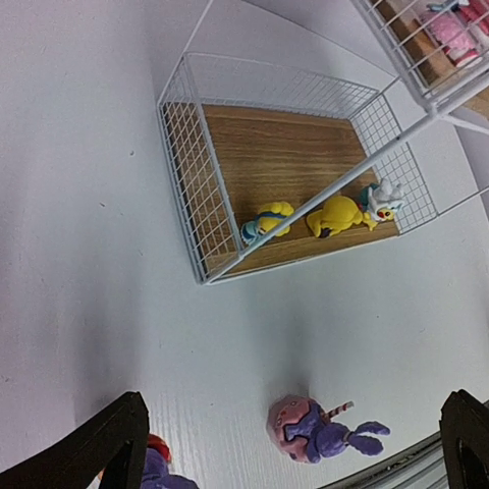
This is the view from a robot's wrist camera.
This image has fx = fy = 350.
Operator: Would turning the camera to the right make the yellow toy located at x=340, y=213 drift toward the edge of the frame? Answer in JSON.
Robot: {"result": "no"}
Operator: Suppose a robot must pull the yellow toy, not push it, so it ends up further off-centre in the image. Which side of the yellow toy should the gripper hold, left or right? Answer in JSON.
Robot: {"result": "right"}
